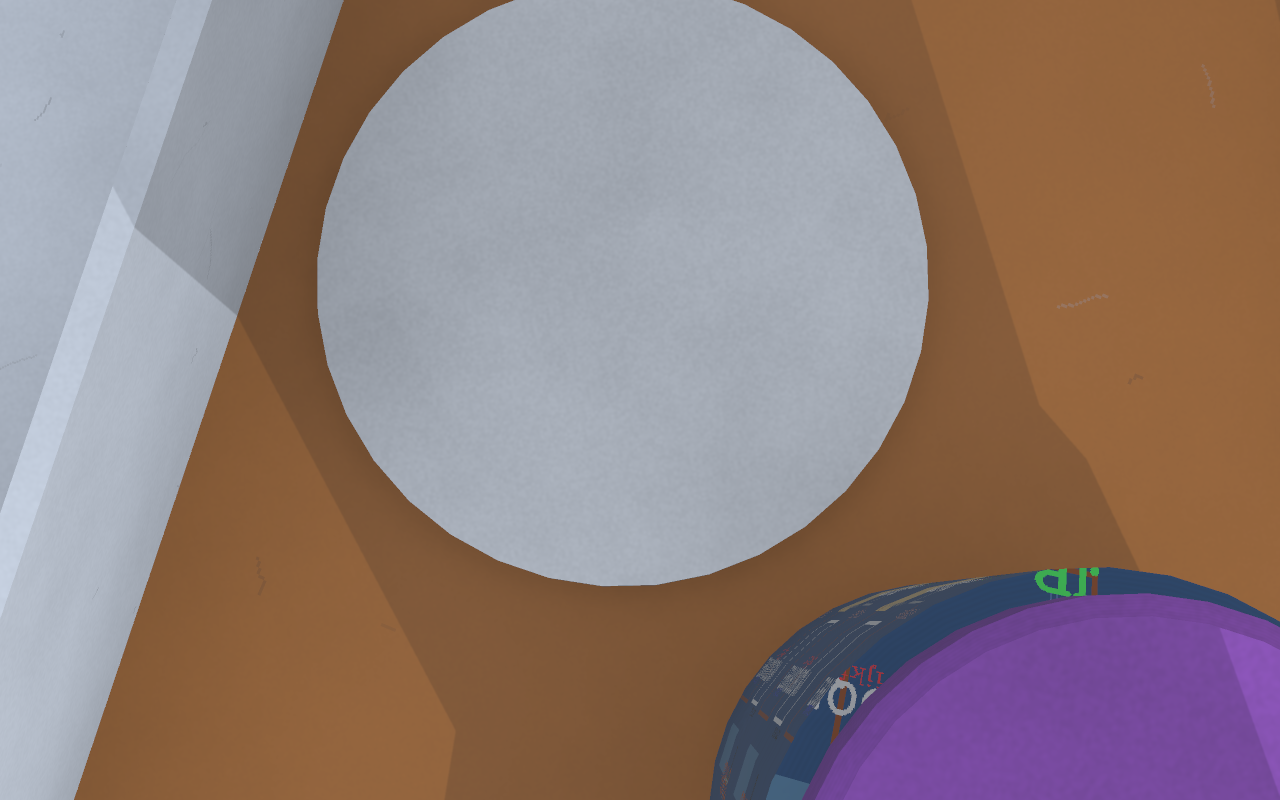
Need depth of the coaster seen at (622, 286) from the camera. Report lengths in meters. 0.358
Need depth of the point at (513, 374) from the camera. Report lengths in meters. 0.357
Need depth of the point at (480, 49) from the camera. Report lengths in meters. 0.361
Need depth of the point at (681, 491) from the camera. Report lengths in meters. 0.355
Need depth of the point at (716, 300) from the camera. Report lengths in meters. 0.357
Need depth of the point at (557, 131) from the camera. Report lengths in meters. 0.360
